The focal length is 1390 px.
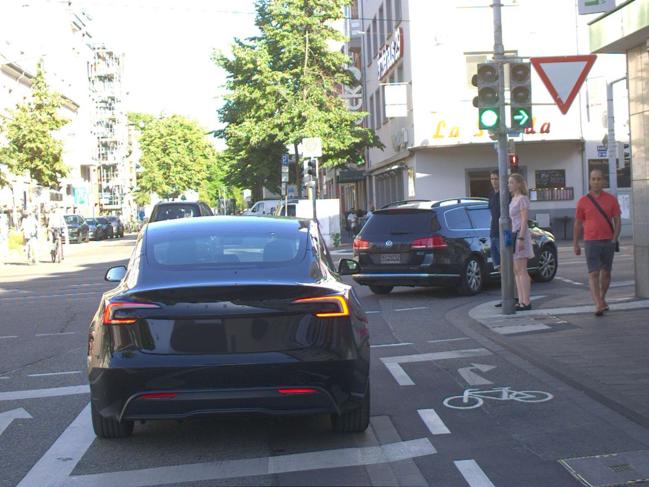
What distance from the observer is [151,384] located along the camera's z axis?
319 inches

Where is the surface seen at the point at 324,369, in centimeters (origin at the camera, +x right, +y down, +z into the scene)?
(0, 74, 824)

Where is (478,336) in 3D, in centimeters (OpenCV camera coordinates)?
(168, 101, 1524)

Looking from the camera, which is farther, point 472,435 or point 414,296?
point 414,296

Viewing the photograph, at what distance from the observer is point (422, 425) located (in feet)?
31.8

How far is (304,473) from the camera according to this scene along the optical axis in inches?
320

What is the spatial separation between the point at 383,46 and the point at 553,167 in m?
17.3

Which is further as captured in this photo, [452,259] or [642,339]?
[452,259]

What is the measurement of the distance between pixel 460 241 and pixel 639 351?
26.1 feet

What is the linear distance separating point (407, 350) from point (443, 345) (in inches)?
20.4

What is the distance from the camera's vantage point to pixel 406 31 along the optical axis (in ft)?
169

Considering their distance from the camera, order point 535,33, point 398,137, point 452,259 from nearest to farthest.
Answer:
point 452,259, point 535,33, point 398,137

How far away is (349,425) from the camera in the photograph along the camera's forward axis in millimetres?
8546

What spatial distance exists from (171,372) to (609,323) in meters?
8.48

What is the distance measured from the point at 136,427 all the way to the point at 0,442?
1.59m

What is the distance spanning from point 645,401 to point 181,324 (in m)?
3.40

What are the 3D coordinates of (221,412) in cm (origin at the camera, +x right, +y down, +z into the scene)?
(-60, 98, 813)

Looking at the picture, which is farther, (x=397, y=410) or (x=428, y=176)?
(x=428, y=176)

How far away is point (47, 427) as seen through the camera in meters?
9.94

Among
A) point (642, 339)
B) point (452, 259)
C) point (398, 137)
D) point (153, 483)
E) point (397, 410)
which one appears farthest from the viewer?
point (398, 137)

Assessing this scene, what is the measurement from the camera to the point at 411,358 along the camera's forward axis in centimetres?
1336

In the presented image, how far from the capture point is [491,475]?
25.9ft

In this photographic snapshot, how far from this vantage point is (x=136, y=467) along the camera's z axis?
8.30m
